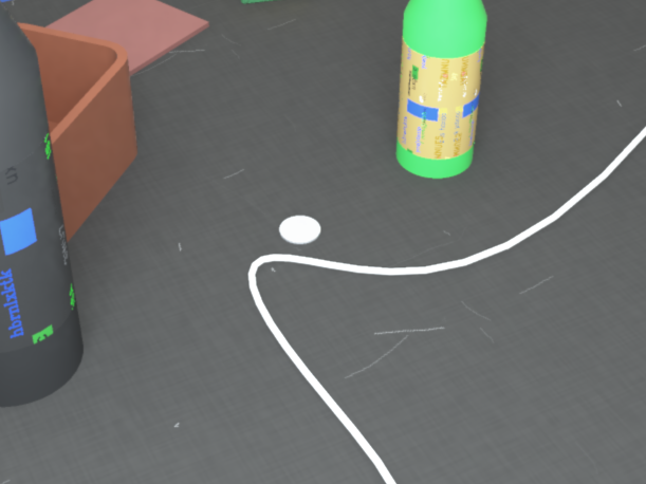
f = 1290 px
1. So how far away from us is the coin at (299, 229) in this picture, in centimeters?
78
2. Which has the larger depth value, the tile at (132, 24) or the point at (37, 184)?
tile at (132, 24)
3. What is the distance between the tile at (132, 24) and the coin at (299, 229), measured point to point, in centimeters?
27
